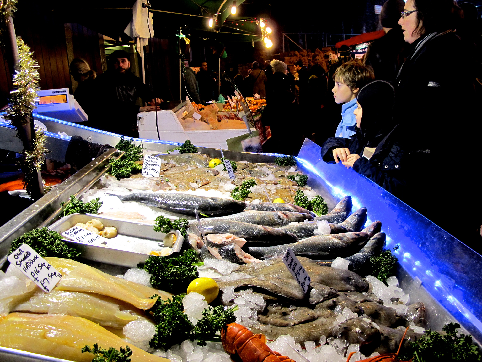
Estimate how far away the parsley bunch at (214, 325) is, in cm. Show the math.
Edge pixels: (195, 339), (237, 305)
Real span ~ 25.8 cm
Span in pixels = sqrt((237 - 195)**2 + (339 - 305)**2) = 54 px
Focal length ~ 320 px
Distance from the camera = focal length * real span / span in pixels = 320 * 25.8 / 54 = 152.9 cm
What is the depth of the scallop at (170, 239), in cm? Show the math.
Edge pixels: (173, 233), (166, 246)
Real span ~ 11.5 cm
Span in pixels = sqrt((173 - 166)**2 + (246 - 233)**2) = 15 px
Distance from the camera = focal length * real span / span in pixels = 320 * 11.5 / 15 = 245.3 cm
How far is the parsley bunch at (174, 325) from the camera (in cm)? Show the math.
Edge pixels: (172, 296), (172, 345)
Real span ~ 23.4 cm
Span in pixels = 345 - 296 = 49 px
Distance from the camera = focal length * real span / span in pixels = 320 * 23.4 / 49 = 152.8 cm
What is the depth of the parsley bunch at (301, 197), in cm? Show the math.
Edge pixels: (301, 189), (301, 207)
Real span ~ 19.2 cm
Span in pixels = 207 - 189 = 18 px
Distance from the camera = focal length * real span / span in pixels = 320 * 19.2 / 18 = 341.3 cm
